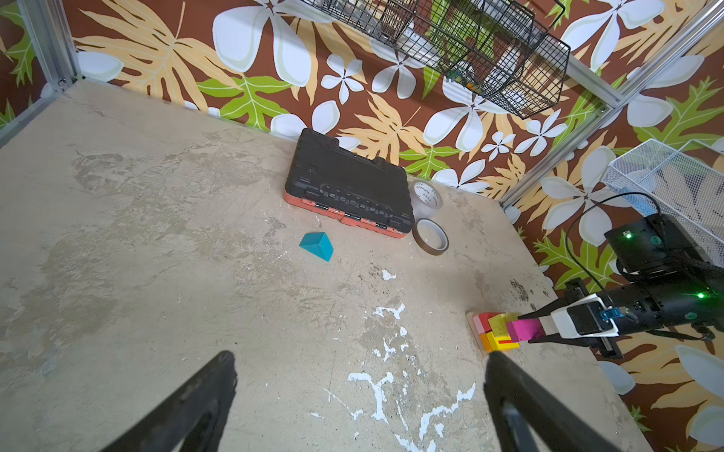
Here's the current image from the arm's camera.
Looking at this photo, which side of the magenta block located at x=524, y=330 holds the teal wedge, right or left? -> left
As the camera sees it, are both 'the gripper isn't right of the magenta block located at x=524, y=330' and 'the magenta block located at x=524, y=330 isn't left of the gripper' true? -> yes
With the camera held level facing south, which way from centre lies the tower, west or east? -> west
If you cropped rows off the top of the photo one at a time, which of the tower or the teal wedge would disappear first? -> the teal wedge
If a divider were set up midway between the teal wedge and the tower, which compartment would the teal wedge end up in, from the camera's view: right or left? -> left
Reading the picture as a north-up map, is the magenta block located at x=524, y=330 further south than the teal wedge? -> yes
